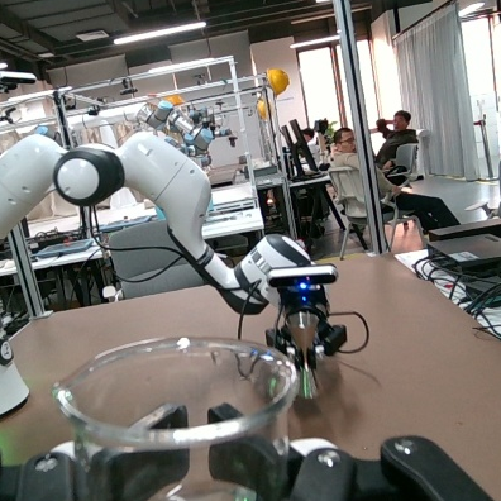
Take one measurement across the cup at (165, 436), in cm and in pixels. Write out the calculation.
Actual span ≈ 4.7 cm
Edges: (74, 436), (286, 436)
Span in pixels = 286 - 74 = 212 px
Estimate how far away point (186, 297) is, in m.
1.55
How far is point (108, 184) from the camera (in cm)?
86.7
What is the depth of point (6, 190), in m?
0.90
